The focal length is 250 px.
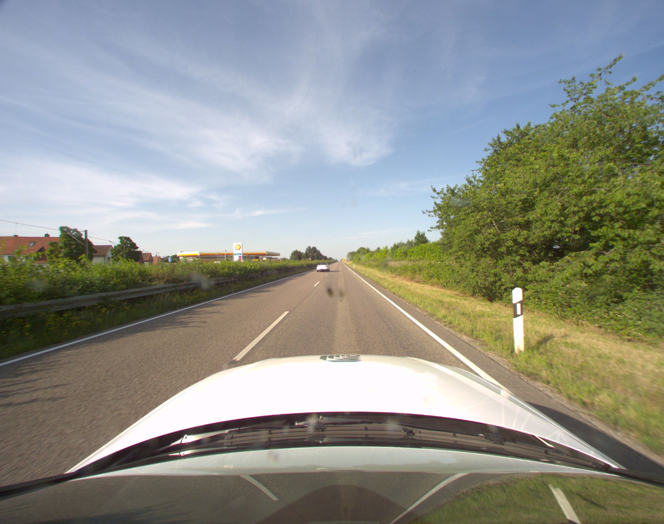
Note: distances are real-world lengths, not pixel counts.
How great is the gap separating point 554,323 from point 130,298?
40.8ft

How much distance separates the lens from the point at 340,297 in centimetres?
1069

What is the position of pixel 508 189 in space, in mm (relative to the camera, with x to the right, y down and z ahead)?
(6655, -2728, 9637)

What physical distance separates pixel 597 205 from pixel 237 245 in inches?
2434

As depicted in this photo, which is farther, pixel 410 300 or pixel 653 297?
pixel 410 300

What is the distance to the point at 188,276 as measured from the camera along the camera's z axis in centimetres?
1030

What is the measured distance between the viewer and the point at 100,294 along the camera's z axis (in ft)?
21.6

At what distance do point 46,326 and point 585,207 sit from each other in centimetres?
1510

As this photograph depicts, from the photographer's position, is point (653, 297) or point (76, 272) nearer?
point (653, 297)

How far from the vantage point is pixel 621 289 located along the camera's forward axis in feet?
22.5

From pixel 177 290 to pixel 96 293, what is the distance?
3.22 metres

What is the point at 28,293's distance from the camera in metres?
5.05

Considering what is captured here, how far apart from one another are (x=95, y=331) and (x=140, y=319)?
1176mm

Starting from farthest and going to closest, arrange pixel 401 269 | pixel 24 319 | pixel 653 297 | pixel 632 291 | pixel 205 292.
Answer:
1. pixel 401 269
2. pixel 205 292
3. pixel 632 291
4. pixel 653 297
5. pixel 24 319

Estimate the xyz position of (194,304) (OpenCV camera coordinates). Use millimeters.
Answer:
(-5398, 1638, 9457)

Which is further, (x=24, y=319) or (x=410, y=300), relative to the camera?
(x=410, y=300)

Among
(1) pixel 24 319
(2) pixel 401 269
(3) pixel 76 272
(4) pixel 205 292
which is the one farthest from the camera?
(2) pixel 401 269

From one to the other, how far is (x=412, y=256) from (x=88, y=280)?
5713cm

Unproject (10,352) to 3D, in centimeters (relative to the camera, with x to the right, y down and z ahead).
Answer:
(-568, 159, 433)

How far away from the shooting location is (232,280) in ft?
48.3

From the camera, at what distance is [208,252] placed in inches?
2937

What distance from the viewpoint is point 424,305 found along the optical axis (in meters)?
8.23

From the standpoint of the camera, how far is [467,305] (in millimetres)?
8207
